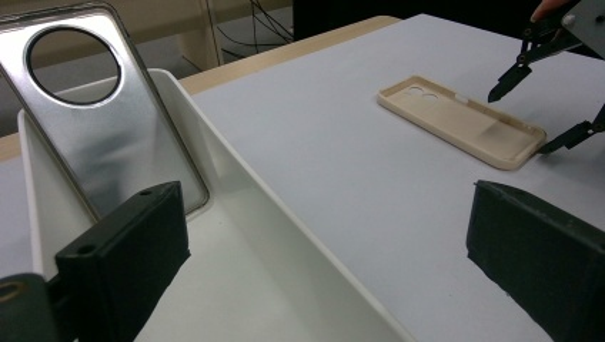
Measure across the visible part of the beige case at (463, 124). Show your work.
Real span ≈ 17.1 cm
Edges: (384, 90), (532, 154)
Apparent span = √((532 - 384)² + (154 - 90)²) = 161 px
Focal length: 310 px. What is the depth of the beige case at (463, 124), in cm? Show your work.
Distance = focal length · real span / apparent span = 310 · 17.1 / 161 = 32.9 cm
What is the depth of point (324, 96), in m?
0.39
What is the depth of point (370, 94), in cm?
39.3
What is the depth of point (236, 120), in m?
0.35
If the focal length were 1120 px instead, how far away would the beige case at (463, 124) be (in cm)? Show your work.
Distance = focal length · real span / apparent span = 1120 · 17.1 / 161 = 119.0 cm
